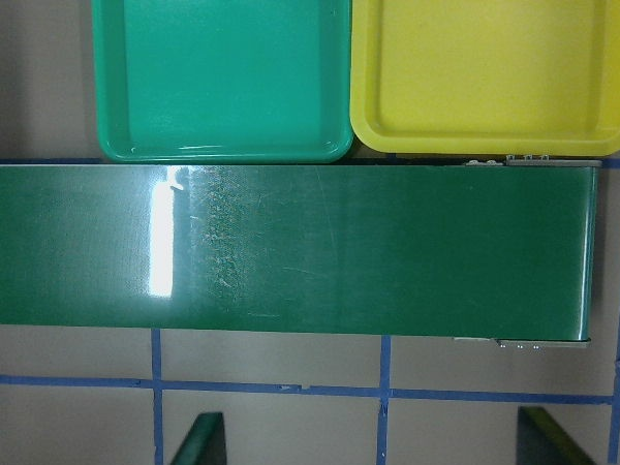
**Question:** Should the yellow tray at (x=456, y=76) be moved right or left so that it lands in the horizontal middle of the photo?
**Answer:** Left

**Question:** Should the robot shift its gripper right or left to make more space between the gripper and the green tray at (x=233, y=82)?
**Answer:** Right

